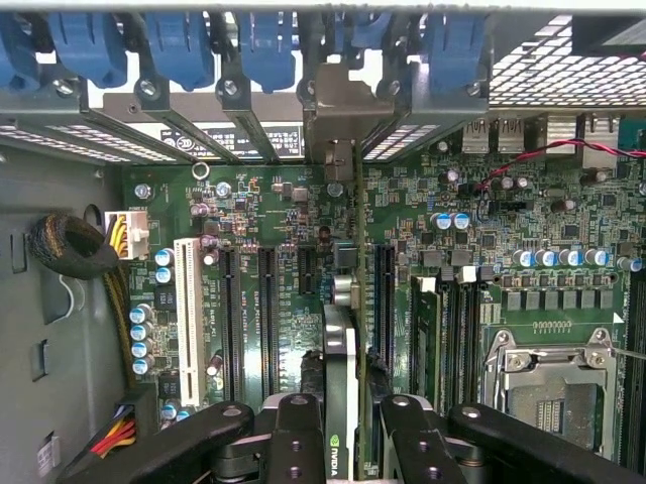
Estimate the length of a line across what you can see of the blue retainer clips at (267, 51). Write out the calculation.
Actual size ≈ 1.1 cm
Edge pixels: (241, 53), (291, 50)
Size in pixels = √((291 - 241)² + (53 - 50)²) = 50 px
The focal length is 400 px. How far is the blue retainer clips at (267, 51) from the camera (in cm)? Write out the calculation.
Depth = focal length · actual size / size in pixels = 400 · 1.1 / 50 = 8.8 cm
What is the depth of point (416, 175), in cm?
21.0
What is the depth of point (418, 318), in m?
0.208
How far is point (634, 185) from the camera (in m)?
0.215
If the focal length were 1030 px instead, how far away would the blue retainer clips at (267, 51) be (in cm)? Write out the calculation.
Depth = focal length · actual size / size in pixels = 1030 · 1.1 / 50 = 22.7 cm
